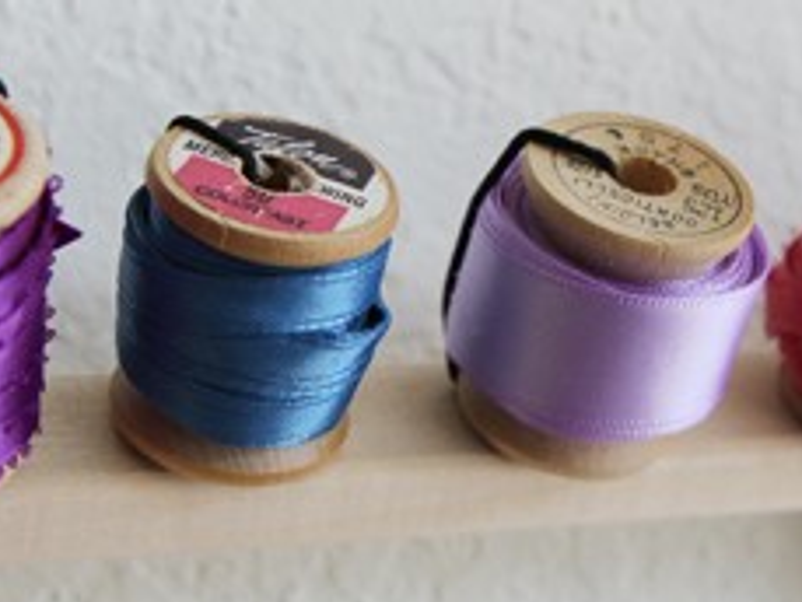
Relative to the camera, is the spot at pixel (775, 586) nearer than the blue ribbon @ (243, 334)? No
How much distance separates the camera from the spot at pixel (295, 194)? Answer in a sentence. I'd say 11.0 inches.
At what distance from the camera does the spot at pixel (54, 533) appear? Tell me briefly. Looks like 11.4 inches.
depth from camera for the spot at pixel (309, 474)
Answer in a sentence. The camera is 11.7 inches from the spot at pixel (309, 474).
